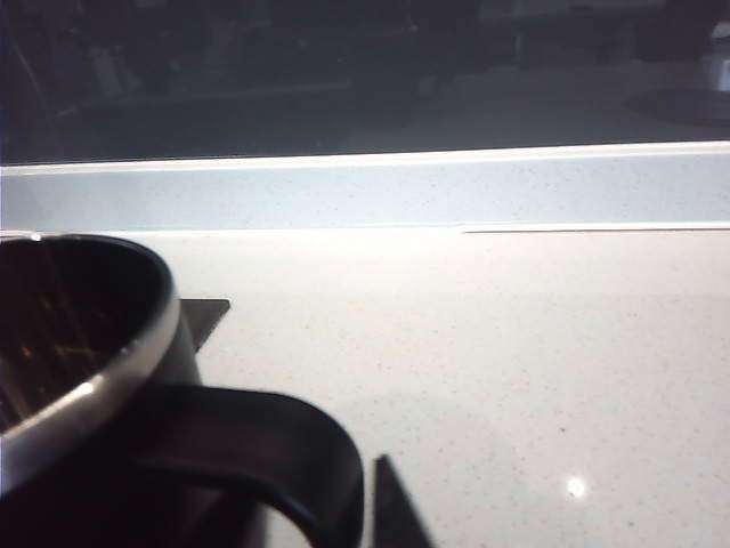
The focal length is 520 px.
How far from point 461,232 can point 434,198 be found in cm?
3.3

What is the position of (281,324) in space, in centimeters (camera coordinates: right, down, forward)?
(-5.0, 2.9, 28.5)

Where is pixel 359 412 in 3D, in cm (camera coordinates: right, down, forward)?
(-0.5, 5.9, 21.9)

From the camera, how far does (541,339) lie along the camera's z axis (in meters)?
0.26

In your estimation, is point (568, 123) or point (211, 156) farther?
point (211, 156)

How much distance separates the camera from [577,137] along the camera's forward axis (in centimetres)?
36.2

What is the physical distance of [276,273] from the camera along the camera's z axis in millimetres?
342

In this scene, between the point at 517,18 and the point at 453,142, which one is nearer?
the point at 517,18

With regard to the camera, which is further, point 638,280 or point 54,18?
point 54,18

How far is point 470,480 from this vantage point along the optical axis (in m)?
0.18

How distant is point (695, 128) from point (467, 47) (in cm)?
16.2

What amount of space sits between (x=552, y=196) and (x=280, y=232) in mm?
202

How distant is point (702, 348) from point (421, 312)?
0.439 ft

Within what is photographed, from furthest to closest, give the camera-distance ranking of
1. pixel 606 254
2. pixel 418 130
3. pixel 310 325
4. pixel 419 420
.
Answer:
pixel 418 130 → pixel 606 254 → pixel 310 325 → pixel 419 420

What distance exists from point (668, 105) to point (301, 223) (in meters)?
0.27

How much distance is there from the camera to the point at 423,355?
0.25 metres

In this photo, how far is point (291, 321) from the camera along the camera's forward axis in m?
0.29

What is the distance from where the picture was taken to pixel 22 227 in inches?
17.06

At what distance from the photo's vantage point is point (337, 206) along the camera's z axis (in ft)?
1.26

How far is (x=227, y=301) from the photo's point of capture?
12.10 inches

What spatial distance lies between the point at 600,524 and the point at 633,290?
161 mm

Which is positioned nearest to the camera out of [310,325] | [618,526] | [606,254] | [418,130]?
[618,526]

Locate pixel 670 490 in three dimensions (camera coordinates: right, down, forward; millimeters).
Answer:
(101, 73, 175)
